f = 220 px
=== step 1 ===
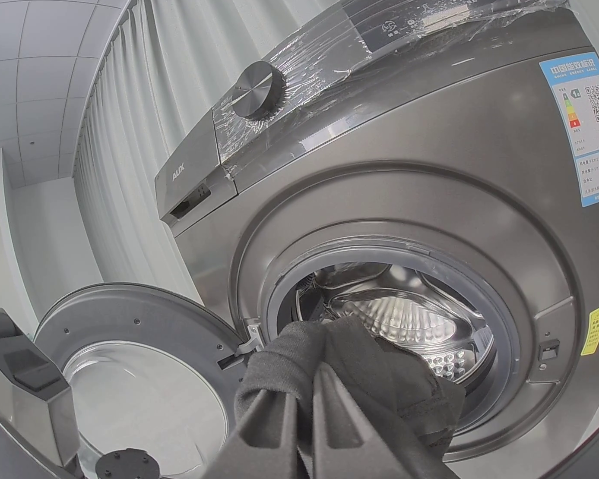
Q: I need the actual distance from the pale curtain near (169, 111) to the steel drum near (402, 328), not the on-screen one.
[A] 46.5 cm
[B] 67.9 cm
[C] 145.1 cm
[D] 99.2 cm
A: C
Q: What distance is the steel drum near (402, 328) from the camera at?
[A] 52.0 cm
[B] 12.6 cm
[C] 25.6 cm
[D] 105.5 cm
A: A
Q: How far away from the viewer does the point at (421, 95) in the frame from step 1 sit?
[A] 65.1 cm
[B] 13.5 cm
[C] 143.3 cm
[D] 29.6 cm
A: B
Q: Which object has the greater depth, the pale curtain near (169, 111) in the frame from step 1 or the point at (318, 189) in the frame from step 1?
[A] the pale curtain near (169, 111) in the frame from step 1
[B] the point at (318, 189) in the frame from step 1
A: A
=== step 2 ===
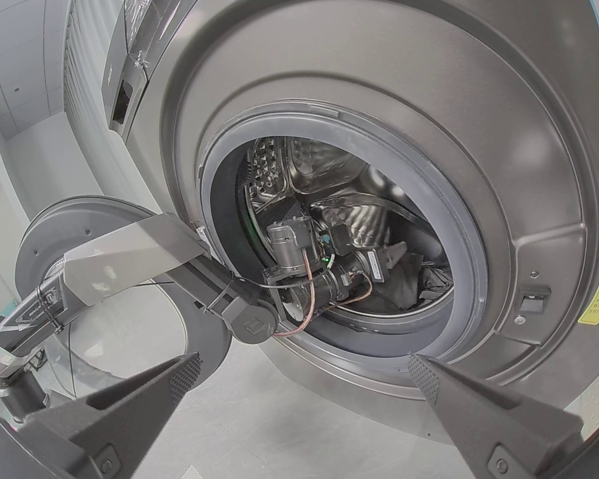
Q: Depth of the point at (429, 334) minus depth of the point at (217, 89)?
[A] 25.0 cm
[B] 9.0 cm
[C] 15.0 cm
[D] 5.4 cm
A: D
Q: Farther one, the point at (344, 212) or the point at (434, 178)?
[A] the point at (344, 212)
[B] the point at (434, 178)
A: A
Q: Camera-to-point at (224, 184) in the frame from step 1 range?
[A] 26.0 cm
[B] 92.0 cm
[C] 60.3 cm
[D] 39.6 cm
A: A
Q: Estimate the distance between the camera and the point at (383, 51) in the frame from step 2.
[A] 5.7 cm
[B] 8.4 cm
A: B
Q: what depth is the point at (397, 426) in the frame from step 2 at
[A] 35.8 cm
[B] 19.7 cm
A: A
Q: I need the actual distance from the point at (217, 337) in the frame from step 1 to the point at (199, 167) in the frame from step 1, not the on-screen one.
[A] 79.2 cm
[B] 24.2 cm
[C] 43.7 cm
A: B
